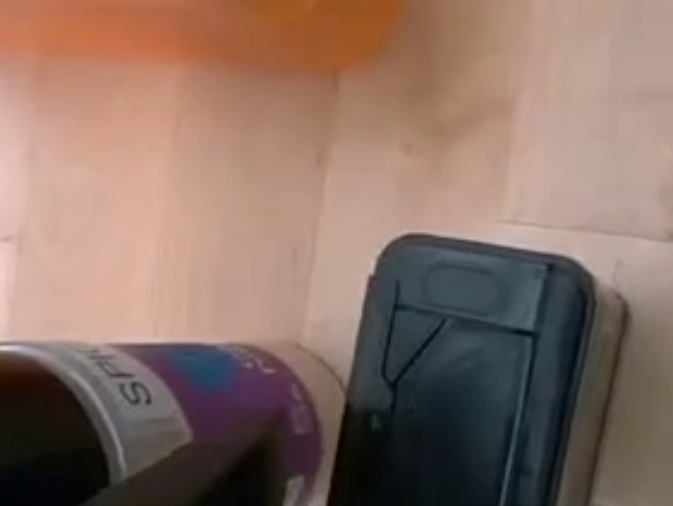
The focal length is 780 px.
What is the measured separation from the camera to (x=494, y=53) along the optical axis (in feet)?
0.613

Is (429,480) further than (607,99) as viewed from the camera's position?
No

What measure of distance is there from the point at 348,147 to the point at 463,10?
1.70 inches

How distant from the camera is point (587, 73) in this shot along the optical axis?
0.581 feet

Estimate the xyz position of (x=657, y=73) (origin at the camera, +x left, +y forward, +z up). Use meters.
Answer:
(-0.072, 0.171, 0.040)

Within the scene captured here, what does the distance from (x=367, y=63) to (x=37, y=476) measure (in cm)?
13.2

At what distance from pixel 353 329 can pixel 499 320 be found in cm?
9.9

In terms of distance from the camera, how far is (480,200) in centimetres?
18.4

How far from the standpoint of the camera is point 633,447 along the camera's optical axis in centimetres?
16.4

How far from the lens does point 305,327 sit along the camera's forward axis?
200 millimetres

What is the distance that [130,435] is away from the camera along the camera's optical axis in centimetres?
11.9

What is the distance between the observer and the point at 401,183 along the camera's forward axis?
19.3 cm

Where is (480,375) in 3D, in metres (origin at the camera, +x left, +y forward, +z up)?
(-0.019, 0.097, -0.016)

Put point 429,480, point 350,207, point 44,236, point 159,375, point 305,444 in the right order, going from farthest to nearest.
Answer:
point 44,236 → point 350,207 → point 305,444 → point 159,375 → point 429,480

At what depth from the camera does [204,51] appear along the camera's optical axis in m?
0.202

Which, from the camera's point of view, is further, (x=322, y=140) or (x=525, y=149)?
(x=322, y=140)

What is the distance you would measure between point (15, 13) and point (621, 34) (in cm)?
13.5
